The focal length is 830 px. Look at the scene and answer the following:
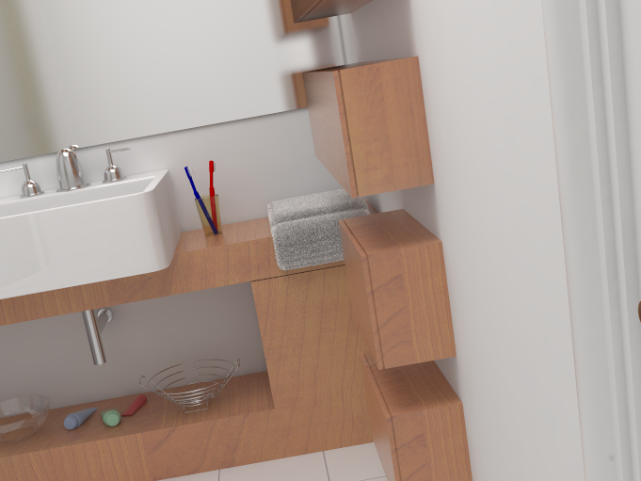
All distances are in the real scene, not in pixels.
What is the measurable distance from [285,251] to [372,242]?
70cm

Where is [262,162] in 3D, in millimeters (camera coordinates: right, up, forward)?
(-194, 258, 2778)

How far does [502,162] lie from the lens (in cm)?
117

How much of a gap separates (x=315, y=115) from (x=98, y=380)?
1.31 m

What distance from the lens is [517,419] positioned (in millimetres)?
1324

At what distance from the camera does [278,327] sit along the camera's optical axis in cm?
252

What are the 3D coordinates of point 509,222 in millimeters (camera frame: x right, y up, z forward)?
(264, 24, 1184)

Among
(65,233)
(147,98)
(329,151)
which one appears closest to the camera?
(329,151)

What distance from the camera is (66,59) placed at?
2.65 m

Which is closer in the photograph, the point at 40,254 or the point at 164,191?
the point at 40,254

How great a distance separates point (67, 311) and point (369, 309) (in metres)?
1.15

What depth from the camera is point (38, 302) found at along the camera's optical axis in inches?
96.0

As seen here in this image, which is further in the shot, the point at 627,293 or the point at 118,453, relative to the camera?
the point at 118,453

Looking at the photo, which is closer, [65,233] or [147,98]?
[65,233]

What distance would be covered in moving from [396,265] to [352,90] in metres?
0.35

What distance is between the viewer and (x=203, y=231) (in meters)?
2.65

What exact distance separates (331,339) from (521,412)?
129cm

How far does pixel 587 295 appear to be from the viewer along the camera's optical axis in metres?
0.80

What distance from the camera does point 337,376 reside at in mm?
2570

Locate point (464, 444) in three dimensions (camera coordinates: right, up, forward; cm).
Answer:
(30, -43, 177)

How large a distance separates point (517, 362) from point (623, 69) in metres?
0.64

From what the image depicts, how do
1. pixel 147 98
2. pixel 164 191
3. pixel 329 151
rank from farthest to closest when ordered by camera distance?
pixel 147 98, pixel 164 191, pixel 329 151

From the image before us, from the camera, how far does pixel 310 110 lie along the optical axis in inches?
93.5
